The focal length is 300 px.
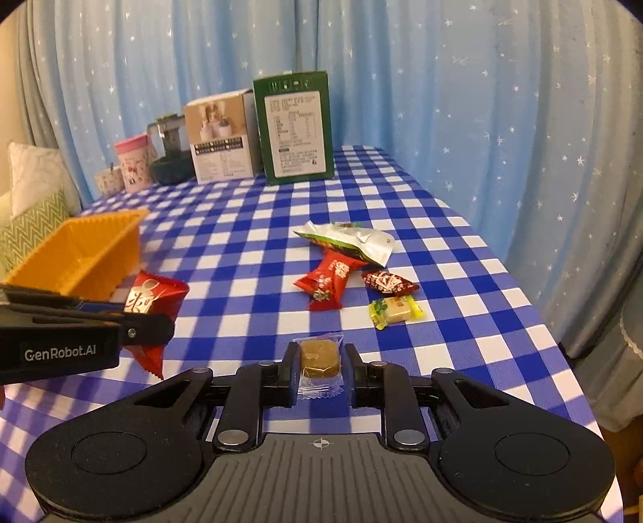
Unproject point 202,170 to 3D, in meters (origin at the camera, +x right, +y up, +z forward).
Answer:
(-0.259, 0.238, 0.597)

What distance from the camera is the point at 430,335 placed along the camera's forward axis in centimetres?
24.3

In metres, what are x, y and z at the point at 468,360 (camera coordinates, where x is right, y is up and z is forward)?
(0.121, -0.066, 0.217)

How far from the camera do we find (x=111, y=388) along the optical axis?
21.1cm

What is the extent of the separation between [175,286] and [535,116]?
0.964 metres

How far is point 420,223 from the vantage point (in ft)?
1.304

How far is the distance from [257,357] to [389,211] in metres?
0.288

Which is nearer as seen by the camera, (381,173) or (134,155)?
(381,173)

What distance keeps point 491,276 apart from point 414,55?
65.7 centimetres

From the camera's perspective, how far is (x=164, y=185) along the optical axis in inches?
25.40

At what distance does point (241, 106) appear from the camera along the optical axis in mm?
515

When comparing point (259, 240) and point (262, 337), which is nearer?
point (262, 337)

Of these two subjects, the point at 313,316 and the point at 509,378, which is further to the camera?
the point at 313,316

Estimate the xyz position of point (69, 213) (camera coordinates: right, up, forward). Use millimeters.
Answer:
(-1172, 305, 1018)

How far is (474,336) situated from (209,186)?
559 millimetres

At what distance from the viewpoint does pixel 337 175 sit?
560 mm

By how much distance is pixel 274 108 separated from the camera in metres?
0.455

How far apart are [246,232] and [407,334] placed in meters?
0.263

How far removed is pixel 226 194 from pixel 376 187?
274mm

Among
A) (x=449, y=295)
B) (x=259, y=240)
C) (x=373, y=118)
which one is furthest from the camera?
(x=373, y=118)

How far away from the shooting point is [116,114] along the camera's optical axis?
82.7 cm

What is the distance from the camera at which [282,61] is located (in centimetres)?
62.9

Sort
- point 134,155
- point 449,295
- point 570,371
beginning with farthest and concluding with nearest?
point 134,155, point 449,295, point 570,371
